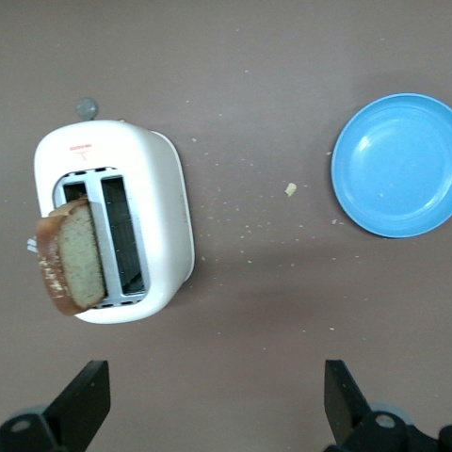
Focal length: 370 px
The toaster lands on which side, right or left, if the image is flipped top-to-bottom? Left.
Panning which way, left or right, would be a mistake if you want the toaster centred in the shot? Right.
